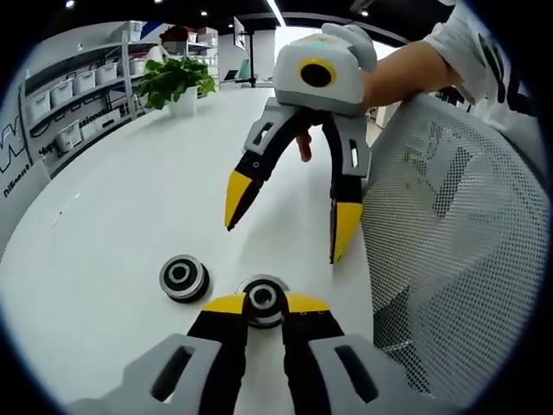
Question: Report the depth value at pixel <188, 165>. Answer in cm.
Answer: 30.2 centimetres.

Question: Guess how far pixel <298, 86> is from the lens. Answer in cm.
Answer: 11.8 centimetres.

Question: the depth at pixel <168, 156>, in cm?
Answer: 34.0 centimetres.

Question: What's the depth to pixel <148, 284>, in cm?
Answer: 13.7 centimetres.

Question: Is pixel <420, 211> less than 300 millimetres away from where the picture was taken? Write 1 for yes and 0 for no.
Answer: 1

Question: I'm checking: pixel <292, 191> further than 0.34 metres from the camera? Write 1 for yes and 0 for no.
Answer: 0

